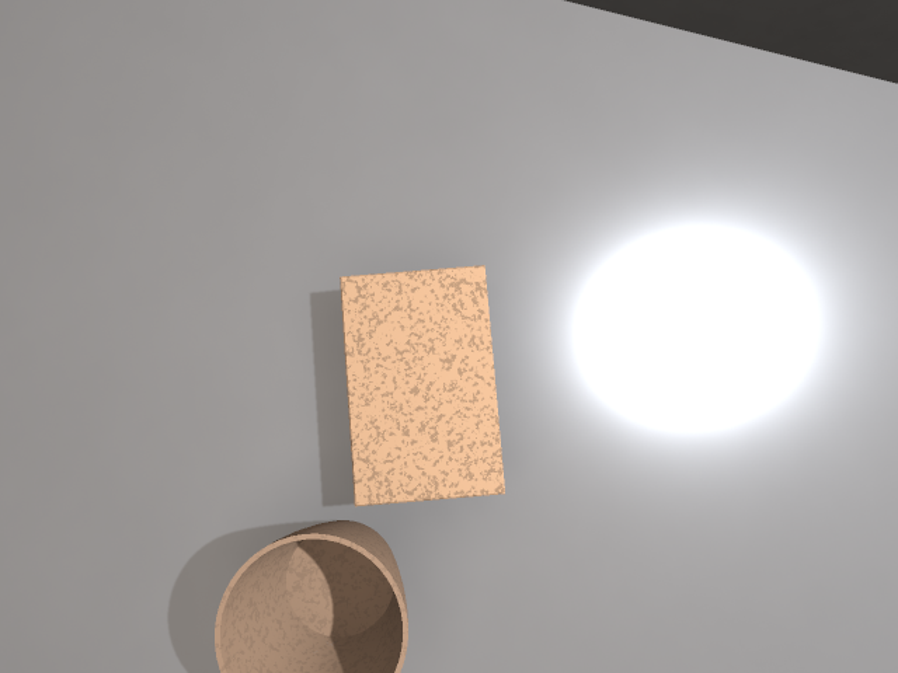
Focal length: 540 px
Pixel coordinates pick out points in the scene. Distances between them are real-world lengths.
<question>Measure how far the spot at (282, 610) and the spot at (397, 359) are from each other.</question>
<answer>13 centimeters</answer>
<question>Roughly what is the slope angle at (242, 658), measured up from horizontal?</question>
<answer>83 degrees</answer>
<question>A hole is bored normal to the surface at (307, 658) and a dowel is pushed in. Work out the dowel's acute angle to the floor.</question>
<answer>10 degrees</answer>
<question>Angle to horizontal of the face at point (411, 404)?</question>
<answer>0 degrees</answer>
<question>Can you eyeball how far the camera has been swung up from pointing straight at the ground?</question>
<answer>5 degrees</answer>
